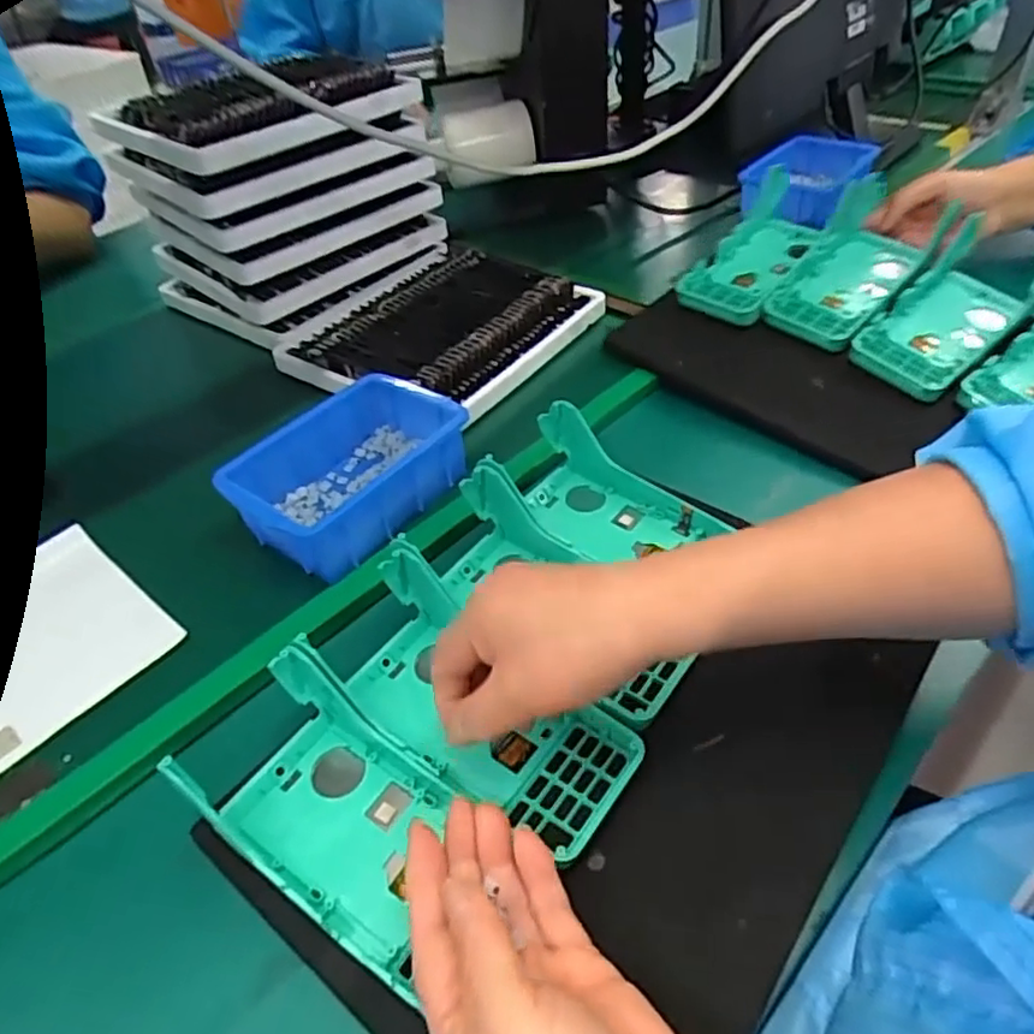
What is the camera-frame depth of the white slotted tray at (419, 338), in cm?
65.0
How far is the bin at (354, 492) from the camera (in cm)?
49.4
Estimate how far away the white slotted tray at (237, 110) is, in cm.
65.5
